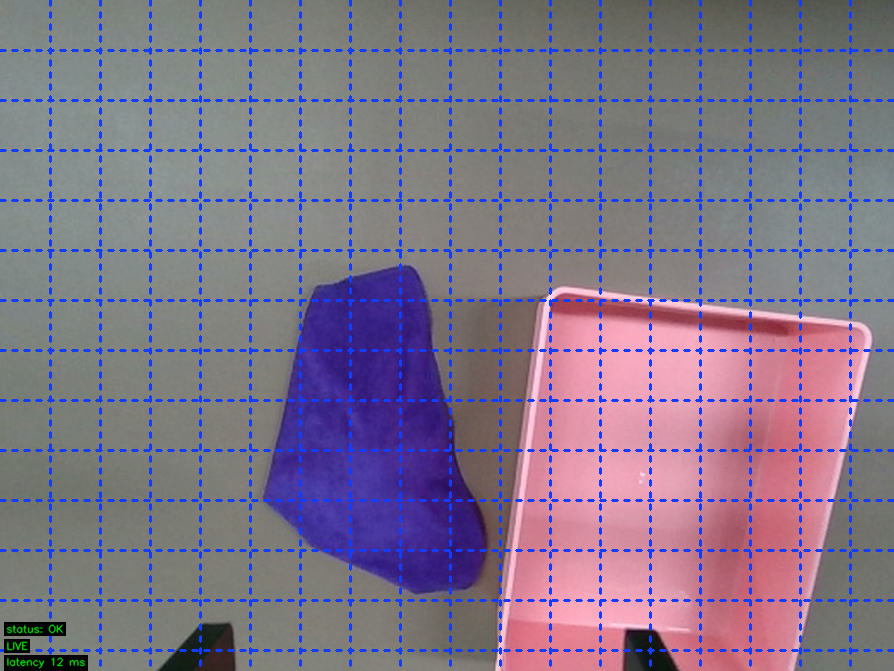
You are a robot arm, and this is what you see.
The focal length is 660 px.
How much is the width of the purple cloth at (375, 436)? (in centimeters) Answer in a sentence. I'd say 16.4 centimetres.
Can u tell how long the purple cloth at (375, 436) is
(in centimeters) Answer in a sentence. I make the purple cloth at (375, 436) about 26.9 centimetres.
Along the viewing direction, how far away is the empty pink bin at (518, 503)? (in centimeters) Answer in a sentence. The empty pink bin at (518, 503) sits about 50.3 centimetres away.
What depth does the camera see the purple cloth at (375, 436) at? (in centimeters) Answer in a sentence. I'd say 56.5 centimetres.
